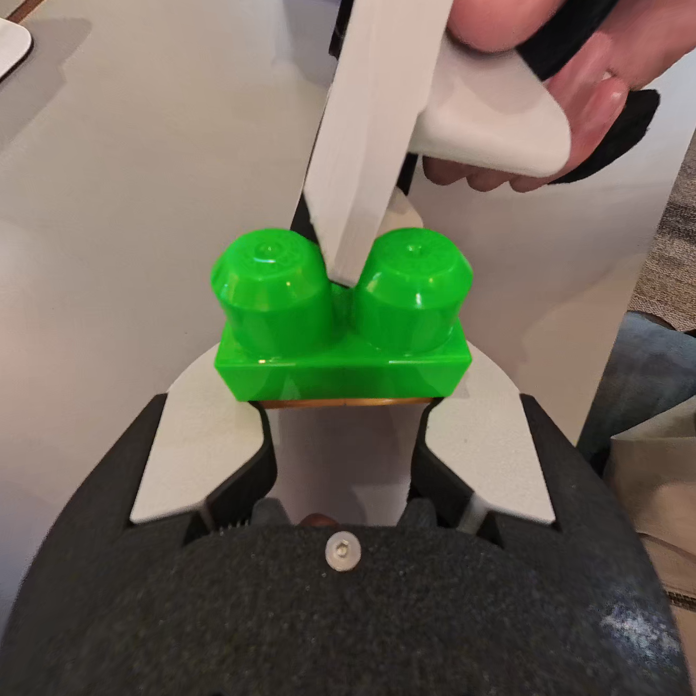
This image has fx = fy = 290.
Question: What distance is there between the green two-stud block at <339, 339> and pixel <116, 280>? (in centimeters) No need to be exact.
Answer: Roughly 21 centimeters.

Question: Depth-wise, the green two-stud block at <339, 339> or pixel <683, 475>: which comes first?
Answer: The green two-stud block at <339, 339>.

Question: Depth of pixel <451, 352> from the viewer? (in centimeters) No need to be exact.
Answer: Roughly 7 centimeters.

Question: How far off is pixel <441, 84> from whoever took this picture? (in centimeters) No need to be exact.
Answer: Roughly 6 centimeters.

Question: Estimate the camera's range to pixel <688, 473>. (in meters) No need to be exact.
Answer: Roughly 0.20 meters.

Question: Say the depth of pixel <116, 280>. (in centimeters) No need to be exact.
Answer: Roughly 20 centimeters.

